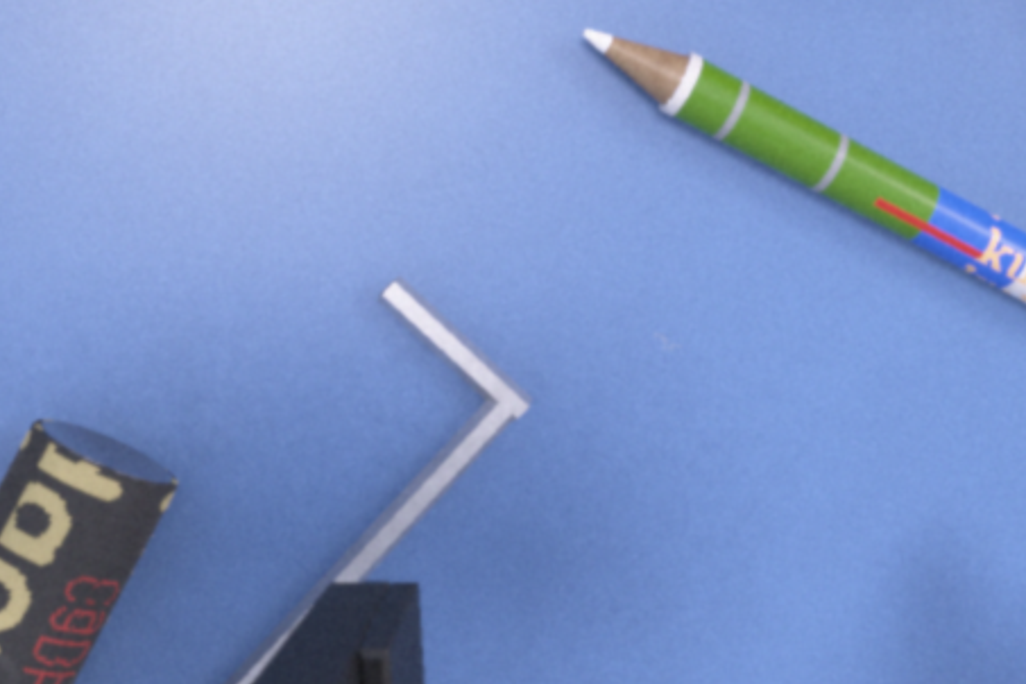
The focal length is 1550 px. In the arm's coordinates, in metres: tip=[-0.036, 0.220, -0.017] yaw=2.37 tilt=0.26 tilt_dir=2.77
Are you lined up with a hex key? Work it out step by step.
Hex key: pixel (413, 499)
Going straight down, the gripper lands at: (624, 485)
Offset right in the image ≈ -0.028 m
Offset up in the image ≈ 0.002 m
Image right, in the arm's axes = (cos(yaw), sin(yaw)) = (cos(2.37), sin(2.37)) = (-0.717, 0.697)
Image up, in the arm's axes = (-sin(yaw), cos(yaw)) = (-0.697, -0.717)
Move = offset right × image right + offset up × image up = -0.028 × (-0.717, 0.697) + 0.002 × (-0.697, -0.717) = (0.019, -0.021) m
New position = tip + move = (-0.036, 0.220) + (0.019, -0.021) = (-0.017, 0.199) m
Distance to move = √(0.019² + (-0.021)²) = 0.028 m
Lined up (within 0.02 m)? 0.028 ≥ 0.02, so no
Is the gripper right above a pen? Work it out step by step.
Pen: pixel (925, 214)
Going straight down, the gripper lands at: (624, 485)
Offset right in the image ≈ 0.041 m
Offset up in the image ≈ 0.036 m
Image right, in the arm's axes = (cos(yaw), sin(yaw)) = (cos(2.37), sin(2.37)) = (-0.717, 0.697)
Image up, in the arm's axes = (-sin(yaw), cos(yaw)) = (-0.697, -0.717)
Move = offset right × image right + offset up × image up = 0.041 × (-0.717, 0.697) + 0.036 × (-0.697, -0.717) = (-0.054, 0.003) m
New position = tip + move = (-0.036, 0.220) + (-0.054, 0.003) = (-0.090, 0.223) m
Distance to move = √((-0.054)² + 0.003²) = 0.054 m
Lined up (within 0.02 m)? 0.054 ≥ 0.02, so no
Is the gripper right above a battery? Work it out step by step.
Battery: pixel (26, 599)
Going straight down, the gripper lands at: (624, 485)
Offset right in the image ≈ -0.073 m
Offset up in the image ≈ -0.003 m
Image right, in the arm's axes = (cos(yaw), sin(yaw)) = (cos(2.37), sin(2.37)) = (-0.717, 0.697)
Image up, in the arm's axes = (-sin(yaw), cos(yaw)) = (-0.697, -0.717)
Move = offset right × image right + offset up × image up = -0.073 × (-0.717, 0.697) + (-0.003) × (-0.697, -0.717) = (0.054, -0.049) m
New position = tip + move = (-0.036, 0.220) + (0.054, -0.049) = (0.018, 0.171) m
Distance to move = √(0.054² + (-0.049)²) = 0.073 m
Lined up (within 0.02 m)? 0.073 ≥ 0.02, so no
